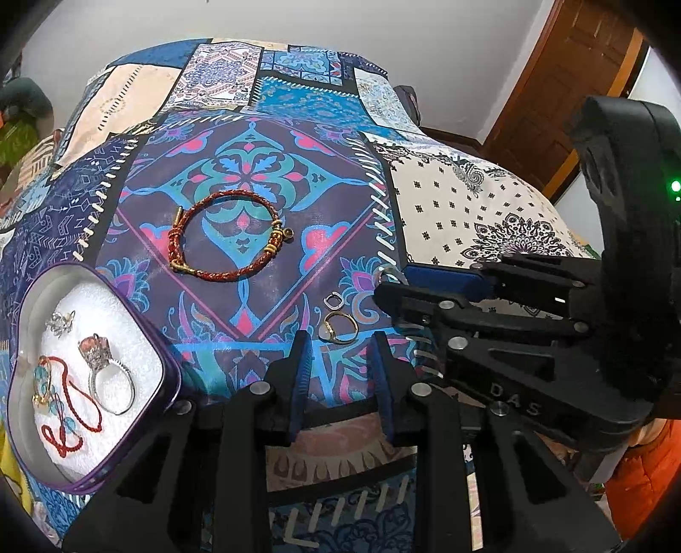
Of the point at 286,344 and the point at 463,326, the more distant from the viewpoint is the point at 286,344.
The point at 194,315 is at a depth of 10.7 cm.
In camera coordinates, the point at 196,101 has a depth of 31.8 cm.
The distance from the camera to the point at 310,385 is 11.1 cm.
